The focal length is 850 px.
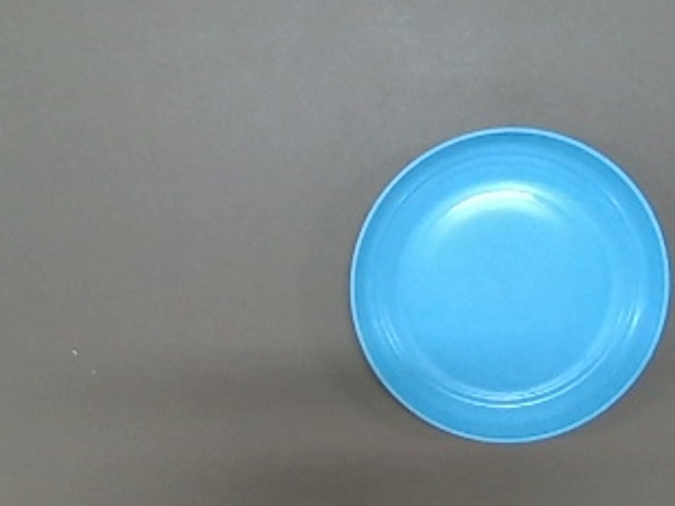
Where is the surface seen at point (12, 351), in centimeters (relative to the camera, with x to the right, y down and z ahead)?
(-22.0, 6.7, 57.3)

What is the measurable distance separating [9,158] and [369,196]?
0.777 feet

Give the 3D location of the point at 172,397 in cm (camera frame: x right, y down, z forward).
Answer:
(-11.1, 9.8, 57.0)

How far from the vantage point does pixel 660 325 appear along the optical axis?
20.30 inches

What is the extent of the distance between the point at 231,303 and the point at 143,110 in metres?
0.137

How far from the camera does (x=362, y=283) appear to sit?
533 mm

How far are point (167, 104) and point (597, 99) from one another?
273 mm

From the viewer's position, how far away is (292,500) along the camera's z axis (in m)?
0.570

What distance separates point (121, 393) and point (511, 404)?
259mm

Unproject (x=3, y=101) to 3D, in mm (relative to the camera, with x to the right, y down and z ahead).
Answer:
(-217, -98, 559)

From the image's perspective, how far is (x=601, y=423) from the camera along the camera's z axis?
1.814 feet

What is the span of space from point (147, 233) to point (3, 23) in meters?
0.163

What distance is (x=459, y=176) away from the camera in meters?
0.537

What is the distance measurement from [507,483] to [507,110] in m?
0.245

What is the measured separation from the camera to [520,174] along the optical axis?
21.11 inches

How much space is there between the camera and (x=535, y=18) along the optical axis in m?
0.535

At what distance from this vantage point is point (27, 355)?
573 millimetres

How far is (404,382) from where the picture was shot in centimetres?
53.8
